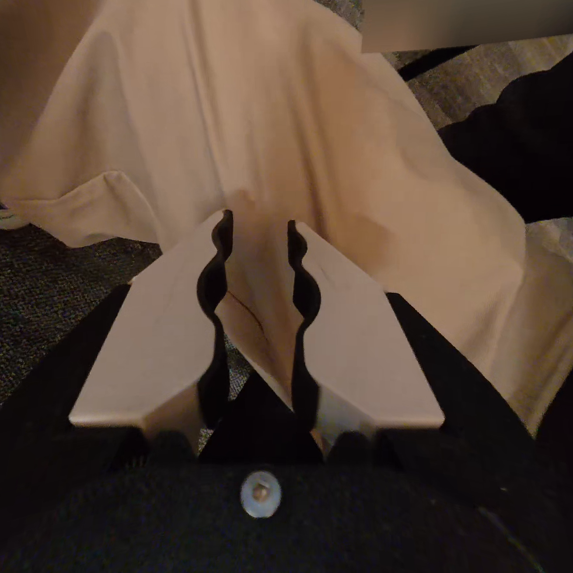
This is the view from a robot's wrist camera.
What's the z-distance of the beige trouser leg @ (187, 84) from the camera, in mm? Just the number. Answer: 150
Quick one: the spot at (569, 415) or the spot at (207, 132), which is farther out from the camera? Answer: spot at (569, 415)
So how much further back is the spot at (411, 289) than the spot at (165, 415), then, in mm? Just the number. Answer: 110
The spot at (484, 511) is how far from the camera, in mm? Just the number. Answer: 57
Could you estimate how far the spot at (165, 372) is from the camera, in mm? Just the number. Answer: 73
